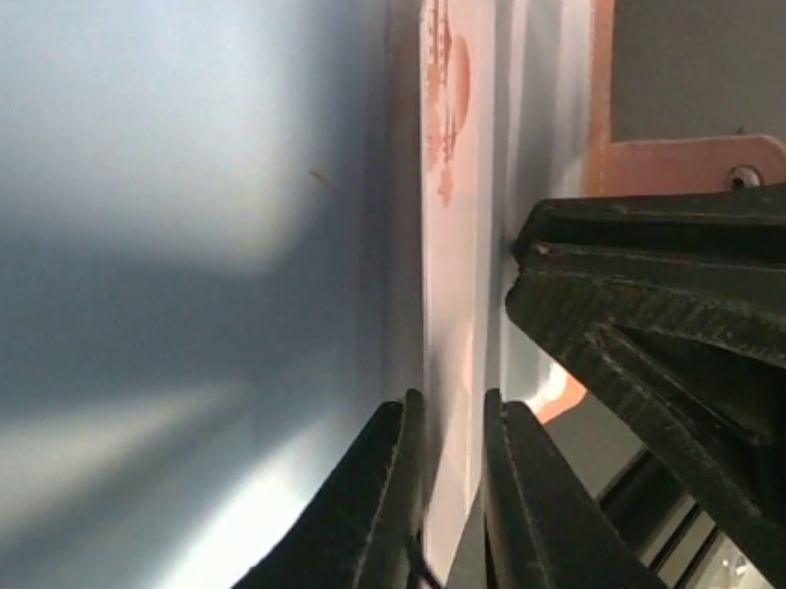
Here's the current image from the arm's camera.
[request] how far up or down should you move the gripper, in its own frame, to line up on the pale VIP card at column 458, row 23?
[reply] up by 5.0 cm
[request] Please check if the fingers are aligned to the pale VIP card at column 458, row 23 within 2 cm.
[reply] no
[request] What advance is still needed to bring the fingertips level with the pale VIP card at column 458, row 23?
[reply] 2.1 cm
